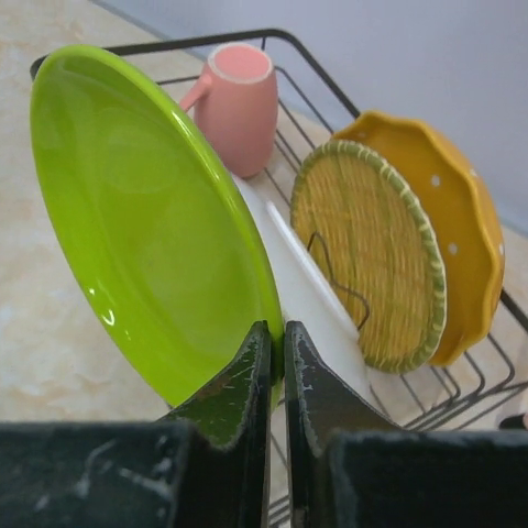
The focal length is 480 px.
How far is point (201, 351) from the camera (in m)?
0.219
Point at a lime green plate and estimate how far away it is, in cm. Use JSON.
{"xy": [158, 239], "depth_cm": 20.6}
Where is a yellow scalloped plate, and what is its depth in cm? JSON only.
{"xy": [428, 160], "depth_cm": 31.2}
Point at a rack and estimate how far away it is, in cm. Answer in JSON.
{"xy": [438, 396], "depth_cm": 42.1}
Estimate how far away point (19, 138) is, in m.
0.484
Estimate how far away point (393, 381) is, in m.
0.416
